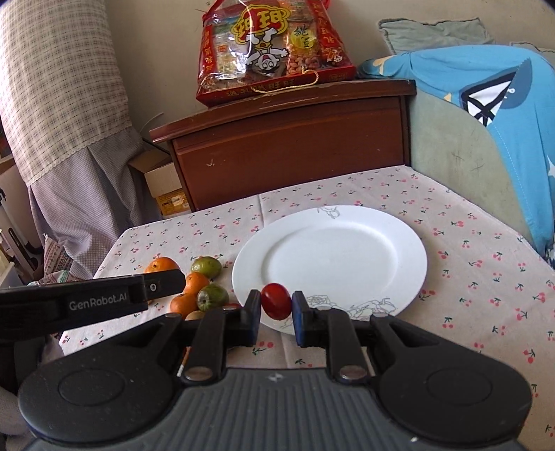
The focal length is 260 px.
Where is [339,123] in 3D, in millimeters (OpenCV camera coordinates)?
(111, -182, 434)

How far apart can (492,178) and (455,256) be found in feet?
0.401

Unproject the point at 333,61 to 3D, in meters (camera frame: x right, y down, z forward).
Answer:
(0.133, -0.388, 0.524)

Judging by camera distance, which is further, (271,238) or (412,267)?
(271,238)

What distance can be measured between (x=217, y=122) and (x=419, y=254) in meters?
0.365

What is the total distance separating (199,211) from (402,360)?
0.451m

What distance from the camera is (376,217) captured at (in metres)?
0.311

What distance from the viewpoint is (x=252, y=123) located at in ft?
1.412

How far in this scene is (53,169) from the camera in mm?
451

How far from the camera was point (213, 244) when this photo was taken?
363 millimetres

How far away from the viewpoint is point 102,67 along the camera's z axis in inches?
19.03

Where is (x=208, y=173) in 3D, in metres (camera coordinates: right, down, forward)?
(-0.129, -0.099, 0.476)

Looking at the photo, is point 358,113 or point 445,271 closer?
point 445,271

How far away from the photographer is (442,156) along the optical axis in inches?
14.08

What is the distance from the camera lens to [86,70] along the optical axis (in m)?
0.437

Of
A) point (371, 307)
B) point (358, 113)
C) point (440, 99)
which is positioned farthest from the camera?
point (358, 113)

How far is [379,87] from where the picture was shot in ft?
1.272

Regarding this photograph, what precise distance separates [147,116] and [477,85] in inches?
36.16

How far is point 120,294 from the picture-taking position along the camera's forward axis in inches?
3.98

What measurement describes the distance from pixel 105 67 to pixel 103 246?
482 millimetres

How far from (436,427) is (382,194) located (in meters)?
0.385

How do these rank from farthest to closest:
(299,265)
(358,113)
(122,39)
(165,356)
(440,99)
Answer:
(122,39) → (358,113) → (440,99) → (299,265) → (165,356)

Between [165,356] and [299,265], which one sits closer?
[165,356]
